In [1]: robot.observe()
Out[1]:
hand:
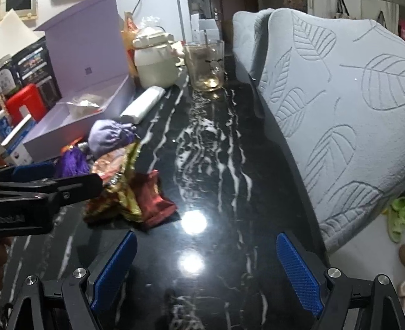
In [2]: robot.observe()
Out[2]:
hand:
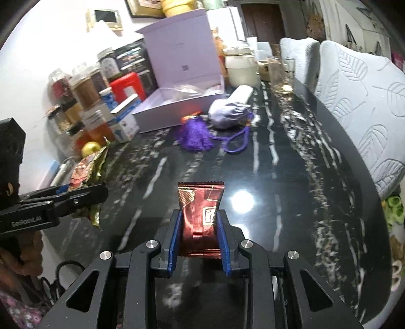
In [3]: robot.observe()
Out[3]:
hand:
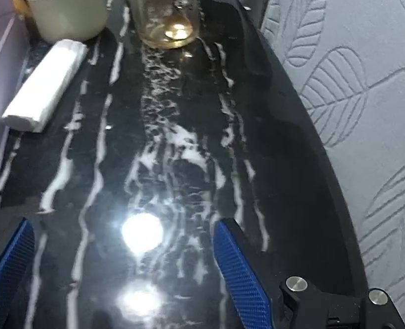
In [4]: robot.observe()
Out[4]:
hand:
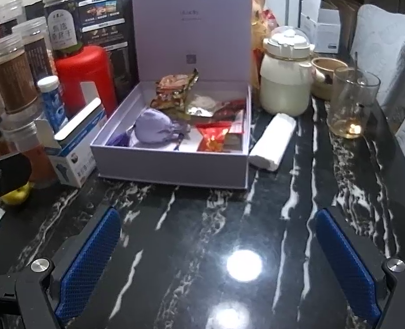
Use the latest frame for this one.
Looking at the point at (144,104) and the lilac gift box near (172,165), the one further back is the point at (144,104).
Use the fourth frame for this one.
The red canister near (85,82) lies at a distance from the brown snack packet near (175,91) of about 15 centimetres.
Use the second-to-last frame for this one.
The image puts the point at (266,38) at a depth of 38 centimetres.
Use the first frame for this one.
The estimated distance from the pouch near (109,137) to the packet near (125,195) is 12 centimetres.
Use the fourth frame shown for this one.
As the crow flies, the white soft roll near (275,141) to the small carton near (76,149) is 30 centimetres.
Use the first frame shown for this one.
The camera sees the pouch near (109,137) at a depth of 26 centimetres.
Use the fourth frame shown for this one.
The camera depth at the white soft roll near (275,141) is 41 centimetres.
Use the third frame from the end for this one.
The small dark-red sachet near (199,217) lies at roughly 11 centimetres from the camera.
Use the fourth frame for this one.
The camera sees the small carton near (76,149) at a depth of 36 centimetres.
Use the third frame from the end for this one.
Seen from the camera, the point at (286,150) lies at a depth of 22 centimetres.
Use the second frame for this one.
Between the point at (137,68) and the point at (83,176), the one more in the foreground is the point at (83,176).
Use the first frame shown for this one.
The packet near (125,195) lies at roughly 18 centimetres from the camera.
